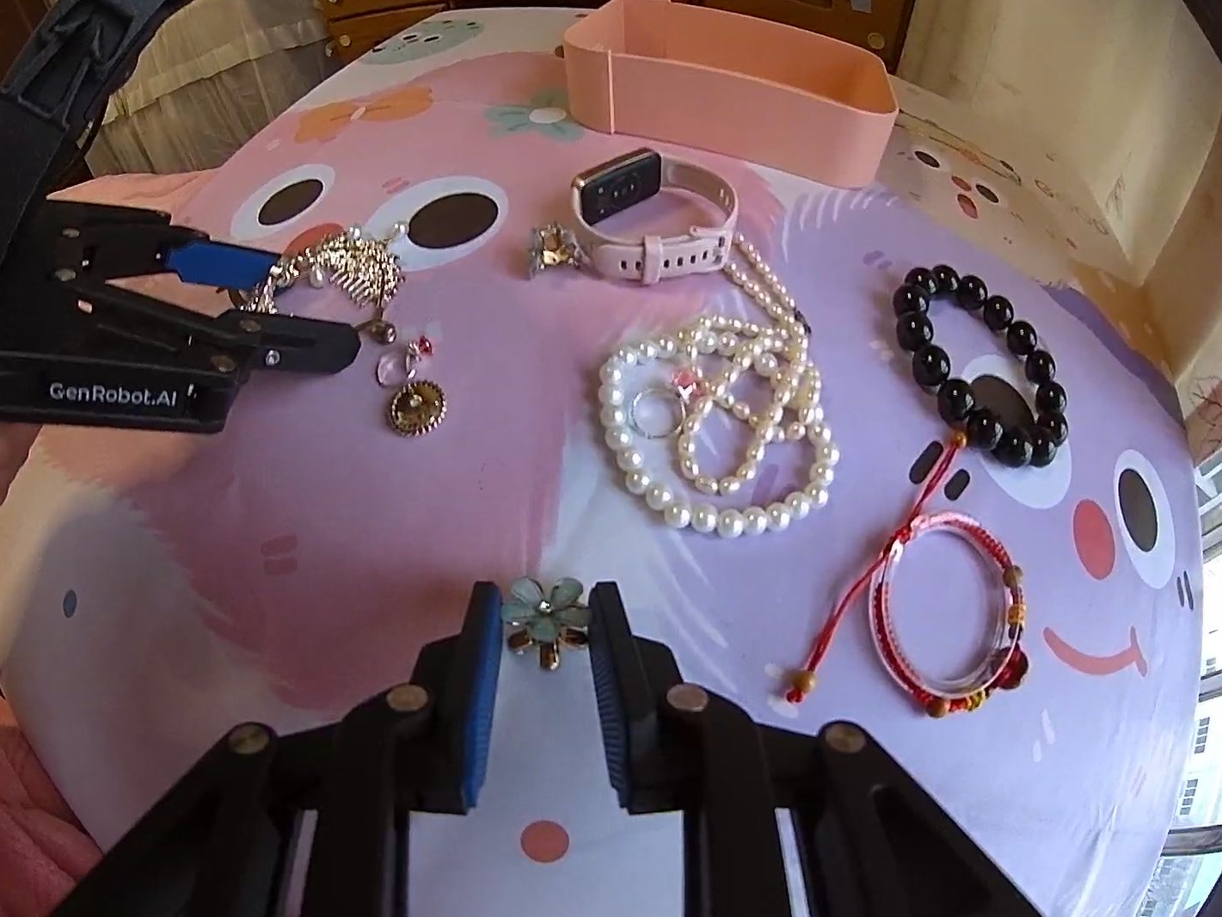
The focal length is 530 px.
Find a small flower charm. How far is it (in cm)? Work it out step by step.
Position in the image: (543, 622)
Edge pixels: (545, 592), (546, 670)
Size in pixels = √((546 − 545)² + (670 − 592)²) = 78 px
True size ≈ 2.0 cm
Distance = focal length × true size / size in pixels = 530 × 2.0 / 78 = 13.6 cm
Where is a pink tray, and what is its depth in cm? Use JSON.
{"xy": [788, 98], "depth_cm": 17.6}
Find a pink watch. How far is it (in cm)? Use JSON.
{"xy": [635, 175], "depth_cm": 18.8}
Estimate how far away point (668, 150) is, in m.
0.225
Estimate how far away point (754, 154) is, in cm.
21.2
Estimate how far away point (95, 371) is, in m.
0.087
